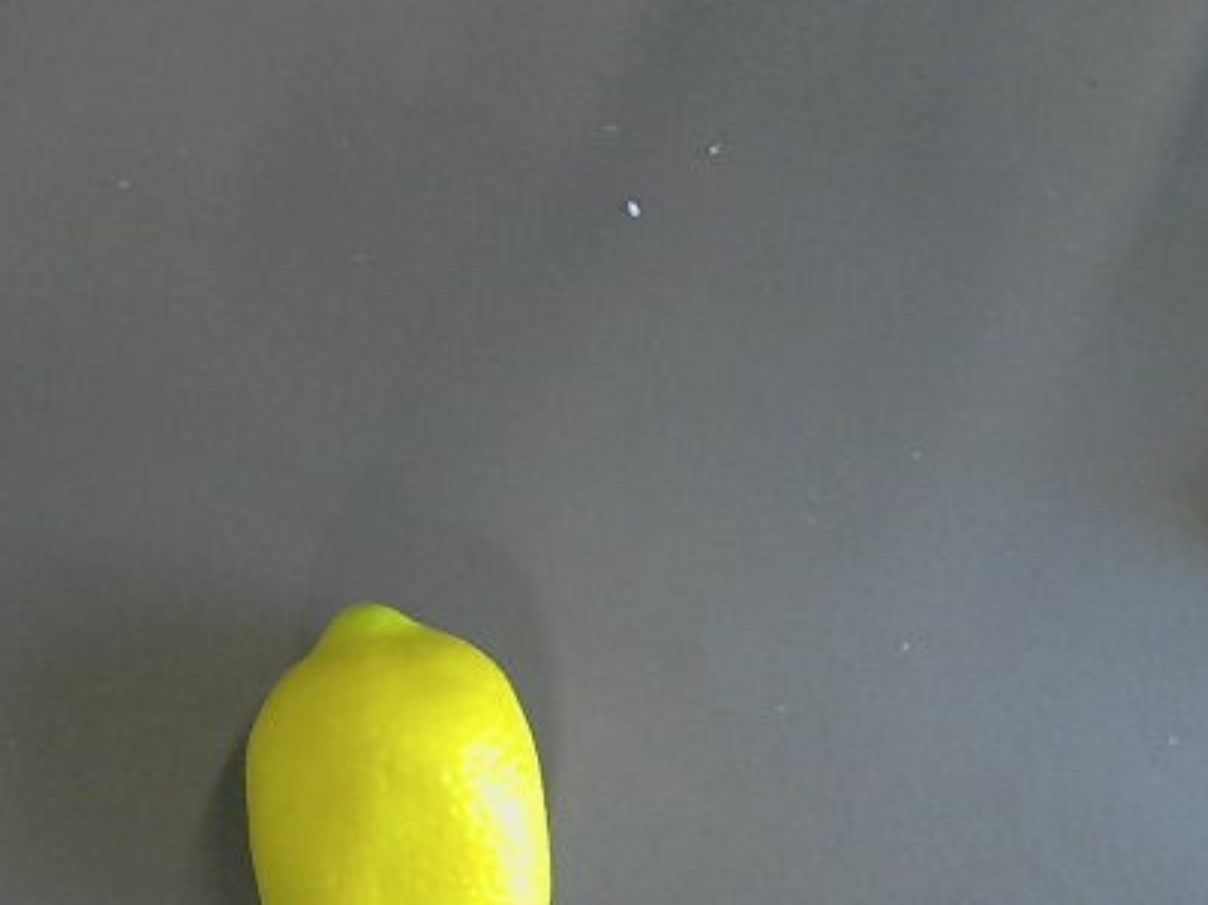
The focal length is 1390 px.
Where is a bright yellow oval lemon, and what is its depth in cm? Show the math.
Pixel: (398, 822)
Opposite edges: (250, 844), (544, 823)
Size in pixels = √((544 - 250)² + (844 - 823)²) = 295 px
Real size ≈ 5.8 cm
Distance from the camera = focal length × real size / size in pixels = 1390 × 5.8 / 295 = 27.3 cm
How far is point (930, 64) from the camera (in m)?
0.33
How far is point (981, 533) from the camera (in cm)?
32.8
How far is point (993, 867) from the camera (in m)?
0.33
